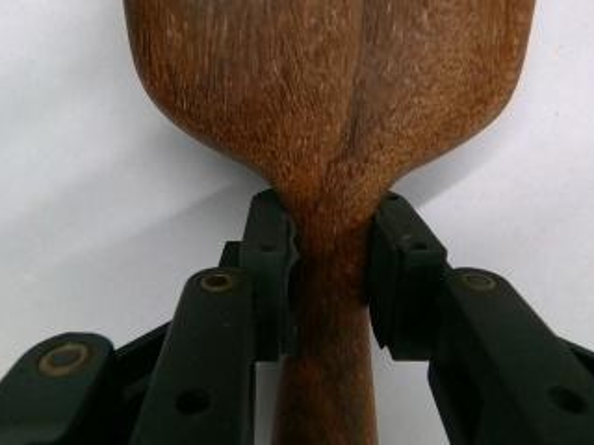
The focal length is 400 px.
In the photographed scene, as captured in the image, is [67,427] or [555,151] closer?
[67,427]

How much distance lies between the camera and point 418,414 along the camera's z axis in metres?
0.120

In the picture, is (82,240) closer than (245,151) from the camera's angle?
No

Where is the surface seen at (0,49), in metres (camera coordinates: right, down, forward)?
(-0.077, -0.045, 0.105)

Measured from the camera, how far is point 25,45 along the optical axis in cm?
10.5

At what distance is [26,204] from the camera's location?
10.7 centimetres

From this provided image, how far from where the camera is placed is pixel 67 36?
0.106 m

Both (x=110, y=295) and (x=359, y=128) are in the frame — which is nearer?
(x=359, y=128)

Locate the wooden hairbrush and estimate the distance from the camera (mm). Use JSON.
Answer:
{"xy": [333, 121], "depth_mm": 75}

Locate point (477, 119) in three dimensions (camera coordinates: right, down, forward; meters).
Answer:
(0.036, -0.020, 0.079)

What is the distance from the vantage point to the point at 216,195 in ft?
0.366

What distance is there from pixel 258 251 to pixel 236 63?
3.3 cm

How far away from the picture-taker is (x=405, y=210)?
0.278 ft

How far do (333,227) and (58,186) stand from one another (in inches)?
3.03

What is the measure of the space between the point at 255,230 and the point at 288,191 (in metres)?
0.010

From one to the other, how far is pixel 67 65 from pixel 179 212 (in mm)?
48

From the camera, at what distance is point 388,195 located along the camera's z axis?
91mm

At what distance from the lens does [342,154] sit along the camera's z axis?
0.077 metres
